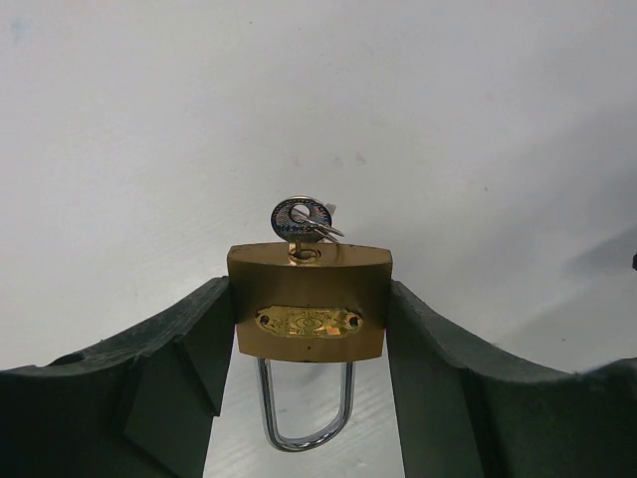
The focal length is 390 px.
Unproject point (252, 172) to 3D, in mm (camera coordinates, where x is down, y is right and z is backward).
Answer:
(-49, -49, -271)

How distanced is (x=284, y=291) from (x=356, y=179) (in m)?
0.16

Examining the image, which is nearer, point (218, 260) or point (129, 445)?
point (129, 445)

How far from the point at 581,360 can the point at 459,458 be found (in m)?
0.26

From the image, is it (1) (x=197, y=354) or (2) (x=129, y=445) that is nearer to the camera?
(2) (x=129, y=445)

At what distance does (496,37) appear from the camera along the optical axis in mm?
293

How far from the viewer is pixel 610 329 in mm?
273

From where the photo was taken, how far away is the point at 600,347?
27.2cm

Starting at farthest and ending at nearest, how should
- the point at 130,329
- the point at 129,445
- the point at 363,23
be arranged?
1. the point at 363,23
2. the point at 130,329
3. the point at 129,445

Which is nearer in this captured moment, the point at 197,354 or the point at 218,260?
the point at 197,354

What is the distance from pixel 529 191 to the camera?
11.06 inches

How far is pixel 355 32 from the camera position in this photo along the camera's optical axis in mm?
286

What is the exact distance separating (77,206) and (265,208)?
128mm

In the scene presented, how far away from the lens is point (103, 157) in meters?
0.27

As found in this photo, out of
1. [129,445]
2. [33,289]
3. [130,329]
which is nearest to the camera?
[129,445]

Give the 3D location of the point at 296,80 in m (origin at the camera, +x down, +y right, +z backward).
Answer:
(-0.117, -0.019, -0.280)

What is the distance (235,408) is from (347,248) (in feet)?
0.57

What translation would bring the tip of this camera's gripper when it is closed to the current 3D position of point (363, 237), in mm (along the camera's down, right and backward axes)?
(-20, 33, -122)

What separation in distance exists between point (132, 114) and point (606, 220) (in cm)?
34.9

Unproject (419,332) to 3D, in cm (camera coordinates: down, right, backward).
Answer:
(2.1, 2.3, -9.2)

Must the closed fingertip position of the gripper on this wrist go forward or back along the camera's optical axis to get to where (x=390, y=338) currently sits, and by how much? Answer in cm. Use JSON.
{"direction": "back", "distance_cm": 2.2}

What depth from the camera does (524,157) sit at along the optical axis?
28.4 cm

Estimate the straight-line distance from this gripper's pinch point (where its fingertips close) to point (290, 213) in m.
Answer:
0.03

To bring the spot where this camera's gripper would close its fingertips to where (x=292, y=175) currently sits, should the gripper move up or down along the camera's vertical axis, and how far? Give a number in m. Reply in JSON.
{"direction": "up", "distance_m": 0.063}

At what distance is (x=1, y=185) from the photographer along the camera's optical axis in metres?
0.26

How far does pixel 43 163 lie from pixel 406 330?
27.8 centimetres

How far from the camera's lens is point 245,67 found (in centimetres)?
27.9
